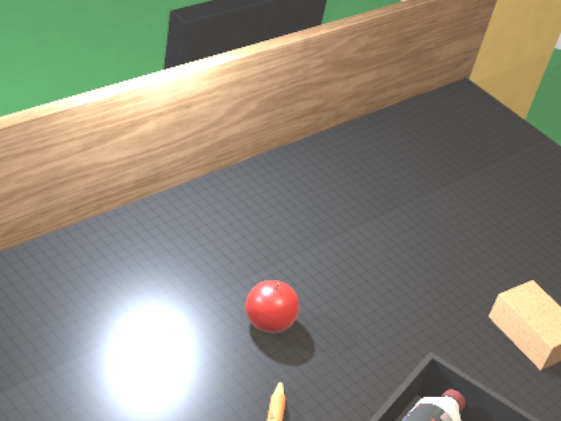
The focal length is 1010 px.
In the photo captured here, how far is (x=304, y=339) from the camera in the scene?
4.318 ft

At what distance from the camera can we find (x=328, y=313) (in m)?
1.361

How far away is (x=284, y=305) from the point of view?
1.277 metres

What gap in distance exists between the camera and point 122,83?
1.334 m

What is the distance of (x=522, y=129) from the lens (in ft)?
5.893

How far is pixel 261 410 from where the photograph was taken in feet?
3.986

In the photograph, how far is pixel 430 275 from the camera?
1.456m

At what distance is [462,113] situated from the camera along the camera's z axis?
1.800 metres

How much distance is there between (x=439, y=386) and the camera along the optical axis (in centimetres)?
124.2
